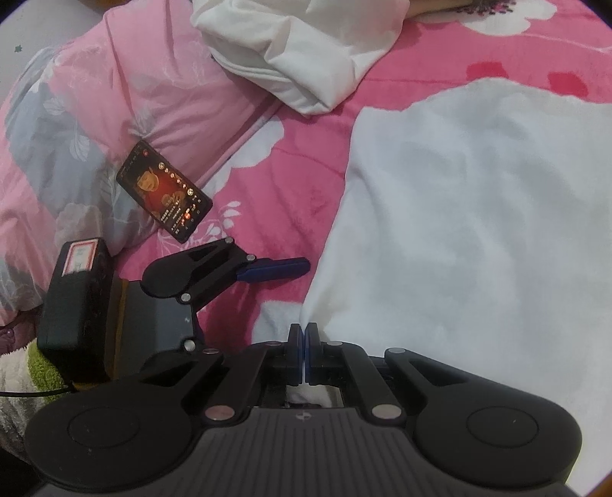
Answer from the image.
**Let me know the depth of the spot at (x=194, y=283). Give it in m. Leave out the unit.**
0.198

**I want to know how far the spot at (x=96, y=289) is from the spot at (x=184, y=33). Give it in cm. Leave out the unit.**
41.1

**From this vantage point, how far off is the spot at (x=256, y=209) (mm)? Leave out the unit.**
296

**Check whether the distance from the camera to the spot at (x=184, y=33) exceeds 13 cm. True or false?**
True

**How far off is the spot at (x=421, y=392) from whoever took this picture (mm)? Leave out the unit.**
63

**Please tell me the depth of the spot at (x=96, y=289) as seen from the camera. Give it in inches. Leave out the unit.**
5.5

